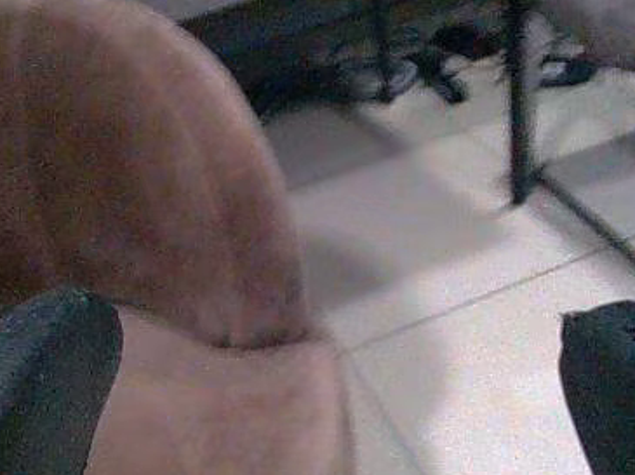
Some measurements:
What's the z-distance of the point at column 173, row 42 from the camera? Round it.

0.72 m

How far would I have to move to get from the point at column 166, row 133 to the point at column 220, row 169 in a straight line? Round it.

0.07 m

Given the point at column 152, row 460 and the point at column 517, row 42, return the one farther from the camera.

the point at column 517, row 42

How far back from the lens is the point at column 220, row 169? Round it.

0.65 m

From where this photo was taken, how far away is the point at column 91, row 242? Round it.

0.76 m

Is the separation between the point at column 129, row 267 and the camera under 1 m? Yes or no?

yes

Where along the depth axis is the point at column 166, row 133, counting from the camera? Round it.

0.67 m

